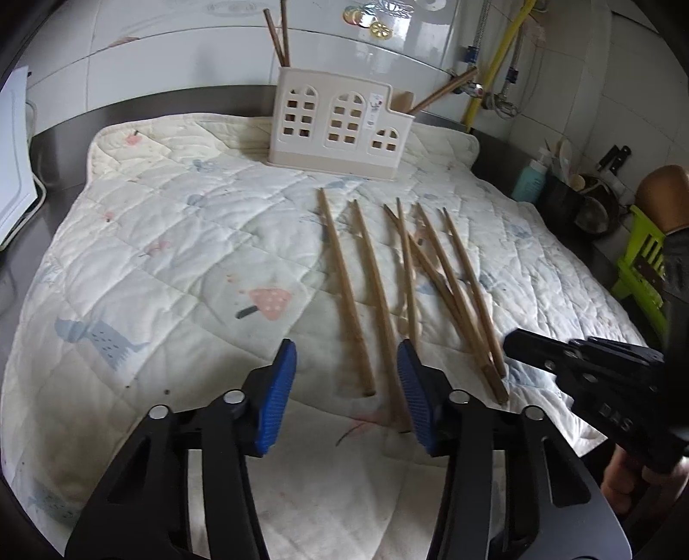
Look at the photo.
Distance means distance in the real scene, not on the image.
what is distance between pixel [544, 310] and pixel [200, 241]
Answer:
Roughly 32.9 centimetres.
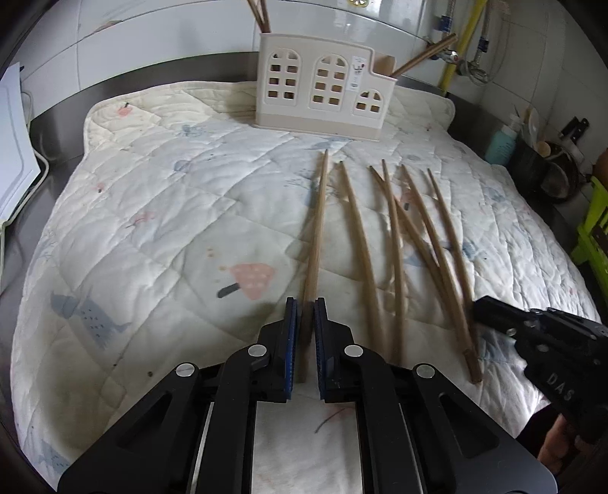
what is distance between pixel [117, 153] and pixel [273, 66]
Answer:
Roughly 24.5 centimetres.
